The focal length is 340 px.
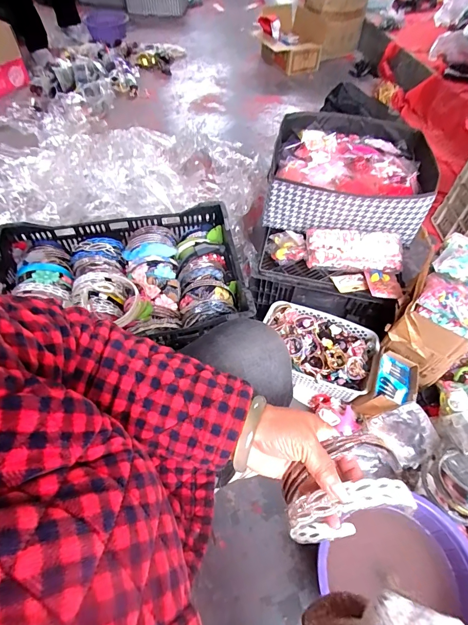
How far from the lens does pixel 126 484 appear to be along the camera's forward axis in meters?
0.219

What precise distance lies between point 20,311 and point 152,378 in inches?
4.90

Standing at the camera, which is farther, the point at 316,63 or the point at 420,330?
the point at 316,63

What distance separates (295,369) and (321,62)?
2136 millimetres

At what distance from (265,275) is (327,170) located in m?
0.307

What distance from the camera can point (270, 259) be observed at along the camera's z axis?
3.037 ft

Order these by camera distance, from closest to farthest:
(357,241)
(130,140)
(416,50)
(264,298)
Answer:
(357,241), (264,298), (130,140), (416,50)

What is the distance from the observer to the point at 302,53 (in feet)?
6.446

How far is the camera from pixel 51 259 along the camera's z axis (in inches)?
36.06

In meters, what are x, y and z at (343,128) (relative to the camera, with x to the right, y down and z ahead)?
(0.329, -0.554, 1.027)

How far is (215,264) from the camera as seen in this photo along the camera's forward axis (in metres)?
0.927

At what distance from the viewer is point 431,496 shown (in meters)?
0.715

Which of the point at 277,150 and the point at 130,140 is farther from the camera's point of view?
the point at 130,140

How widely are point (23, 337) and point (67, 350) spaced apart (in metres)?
0.053

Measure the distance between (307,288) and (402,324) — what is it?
24.1cm

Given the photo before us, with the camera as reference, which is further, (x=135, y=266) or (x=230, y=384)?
(x=135, y=266)

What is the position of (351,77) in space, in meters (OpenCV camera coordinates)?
(0.736, -1.477, 2.147)

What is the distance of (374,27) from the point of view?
2052 millimetres

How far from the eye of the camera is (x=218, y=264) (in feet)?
3.115

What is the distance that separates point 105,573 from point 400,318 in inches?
29.29

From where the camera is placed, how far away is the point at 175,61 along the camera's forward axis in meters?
2.251

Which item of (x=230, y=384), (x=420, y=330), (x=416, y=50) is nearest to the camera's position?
(x=230, y=384)

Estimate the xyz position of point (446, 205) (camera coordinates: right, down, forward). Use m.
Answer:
(0.768, -0.386, 1.233)
